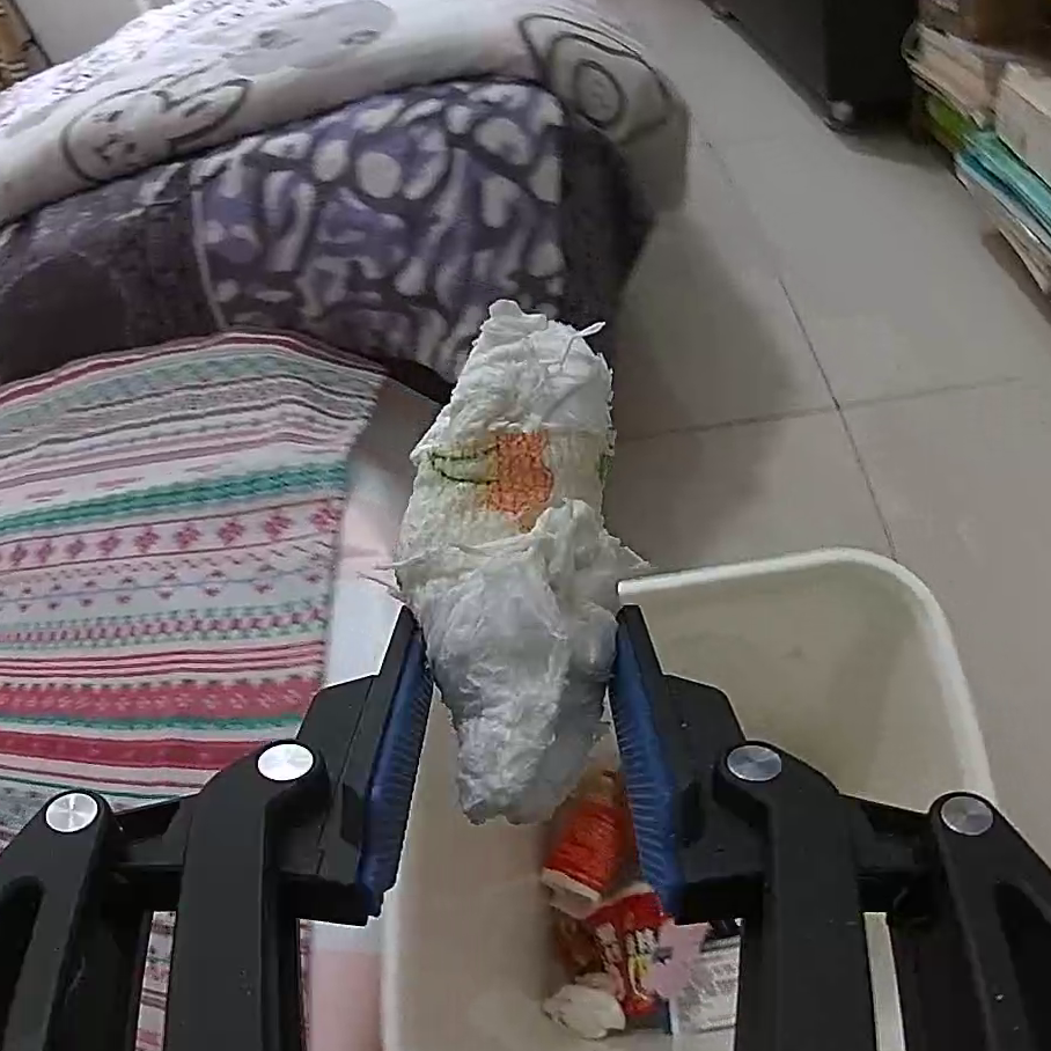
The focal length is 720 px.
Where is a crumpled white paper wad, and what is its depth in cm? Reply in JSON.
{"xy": [523, 533], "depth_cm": 11.4}
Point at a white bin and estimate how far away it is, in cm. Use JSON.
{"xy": [927, 637], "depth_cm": 24.4}
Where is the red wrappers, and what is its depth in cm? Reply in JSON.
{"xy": [615, 911], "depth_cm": 37.5}
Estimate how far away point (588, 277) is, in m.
0.504
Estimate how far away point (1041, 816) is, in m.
0.372
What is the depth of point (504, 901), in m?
0.332
